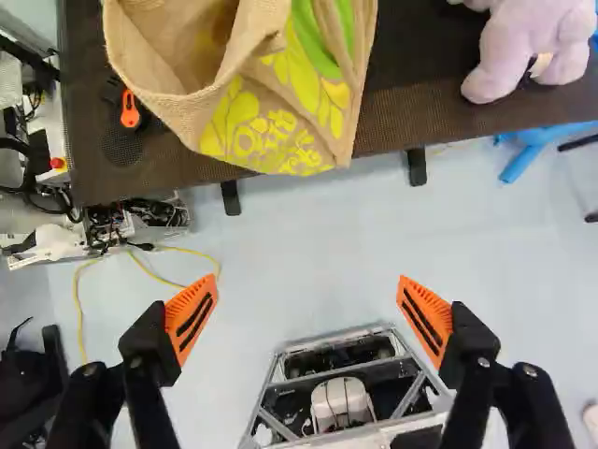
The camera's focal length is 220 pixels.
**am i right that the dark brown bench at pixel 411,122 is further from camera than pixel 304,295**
nope

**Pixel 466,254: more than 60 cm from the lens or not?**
yep

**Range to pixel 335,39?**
I'd estimate 31.1 cm.

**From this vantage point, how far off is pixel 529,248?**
Approximately 99.5 cm.

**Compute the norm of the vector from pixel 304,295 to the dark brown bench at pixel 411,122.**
Around 84.9 cm, point to point.

